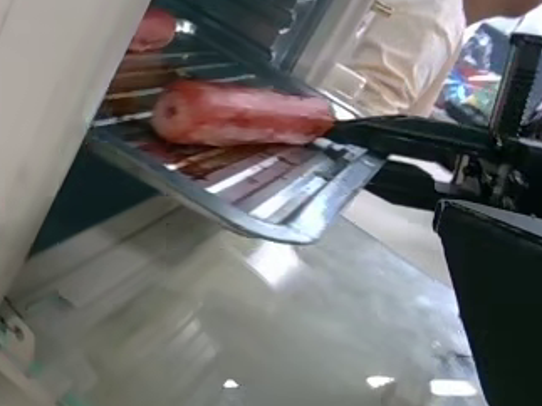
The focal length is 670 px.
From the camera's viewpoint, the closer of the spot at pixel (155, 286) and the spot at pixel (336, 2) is the spot at pixel (155, 286).
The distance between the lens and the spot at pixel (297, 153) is 26.3 cm.
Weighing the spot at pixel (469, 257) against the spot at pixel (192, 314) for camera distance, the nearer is the spot at pixel (469, 257).
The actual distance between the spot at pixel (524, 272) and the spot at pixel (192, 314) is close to 20.5 cm.
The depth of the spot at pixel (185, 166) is 20.9 cm.
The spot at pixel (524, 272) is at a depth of 8.6 cm.
